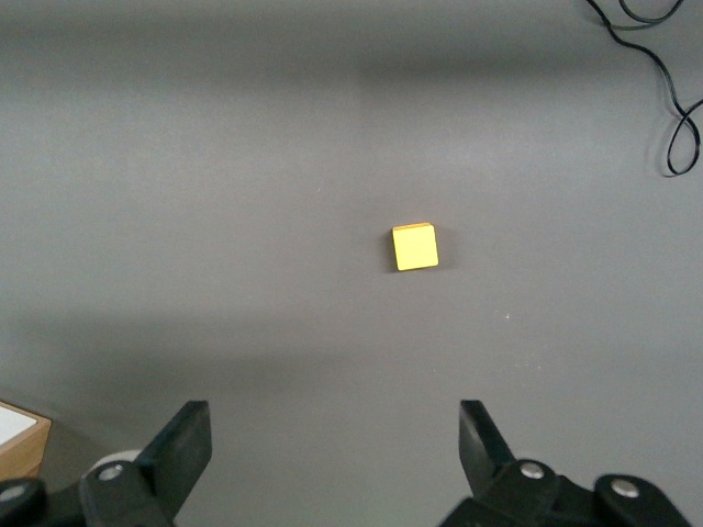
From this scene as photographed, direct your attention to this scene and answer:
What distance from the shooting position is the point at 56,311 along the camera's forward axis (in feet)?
2.042

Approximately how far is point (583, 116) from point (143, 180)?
1.929 feet

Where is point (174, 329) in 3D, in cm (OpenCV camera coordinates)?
(-26.2, 9.4, 61.5)

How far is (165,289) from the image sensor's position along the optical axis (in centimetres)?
60.6

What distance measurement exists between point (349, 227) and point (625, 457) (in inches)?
20.26

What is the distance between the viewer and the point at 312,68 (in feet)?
1.789

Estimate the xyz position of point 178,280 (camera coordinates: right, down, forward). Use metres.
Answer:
(-0.250, 0.022, 0.603)

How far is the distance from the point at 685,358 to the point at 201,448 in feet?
2.193

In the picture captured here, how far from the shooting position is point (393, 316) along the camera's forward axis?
59.2 centimetres

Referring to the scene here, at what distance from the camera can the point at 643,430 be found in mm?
597

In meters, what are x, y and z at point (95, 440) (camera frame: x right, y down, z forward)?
(-0.403, 0.273, 0.653)

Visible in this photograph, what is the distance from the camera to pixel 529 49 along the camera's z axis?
52.6 cm

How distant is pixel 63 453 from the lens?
660mm

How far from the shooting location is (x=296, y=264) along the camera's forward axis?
0.588 metres

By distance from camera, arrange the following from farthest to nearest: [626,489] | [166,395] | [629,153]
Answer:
[166,395]
[629,153]
[626,489]

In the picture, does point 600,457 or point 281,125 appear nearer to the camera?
point 281,125

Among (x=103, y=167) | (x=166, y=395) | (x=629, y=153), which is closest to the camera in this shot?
(x=629, y=153)

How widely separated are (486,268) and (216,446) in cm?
47.6

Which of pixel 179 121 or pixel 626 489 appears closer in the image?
pixel 626 489

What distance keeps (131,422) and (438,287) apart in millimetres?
506

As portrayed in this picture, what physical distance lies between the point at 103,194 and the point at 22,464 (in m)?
0.415

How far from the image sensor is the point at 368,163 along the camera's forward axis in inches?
22.05

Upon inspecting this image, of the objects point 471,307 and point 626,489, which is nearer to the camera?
point 626,489
